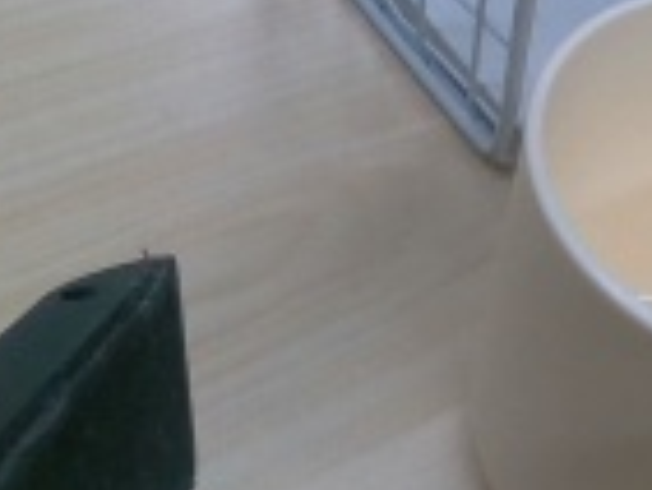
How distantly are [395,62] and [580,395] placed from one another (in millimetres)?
158

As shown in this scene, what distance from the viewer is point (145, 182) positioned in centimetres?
26.1

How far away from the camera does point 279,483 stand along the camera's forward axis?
0.211m

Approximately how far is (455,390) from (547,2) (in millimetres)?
121

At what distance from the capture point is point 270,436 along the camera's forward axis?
217 millimetres

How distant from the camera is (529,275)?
5.84 inches

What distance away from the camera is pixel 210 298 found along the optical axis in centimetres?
23.9

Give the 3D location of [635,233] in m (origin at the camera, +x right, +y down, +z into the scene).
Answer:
(0.068, -0.002, 0.212)

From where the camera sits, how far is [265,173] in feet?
0.858

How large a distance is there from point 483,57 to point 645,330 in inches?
5.96

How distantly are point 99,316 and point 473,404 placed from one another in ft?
0.439

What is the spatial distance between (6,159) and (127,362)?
0.191 metres

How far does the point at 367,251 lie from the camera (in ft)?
0.807

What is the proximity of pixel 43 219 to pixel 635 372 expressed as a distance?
165 millimetres

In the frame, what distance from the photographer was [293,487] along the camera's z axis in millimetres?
210

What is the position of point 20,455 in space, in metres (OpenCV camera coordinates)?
(-0.020, 0.014, 0.071)

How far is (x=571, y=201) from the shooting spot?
7.49 inches

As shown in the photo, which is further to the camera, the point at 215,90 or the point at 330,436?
the point at 215,90

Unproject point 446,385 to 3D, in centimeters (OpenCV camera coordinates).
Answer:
(2.7, 3.2, 22.3)
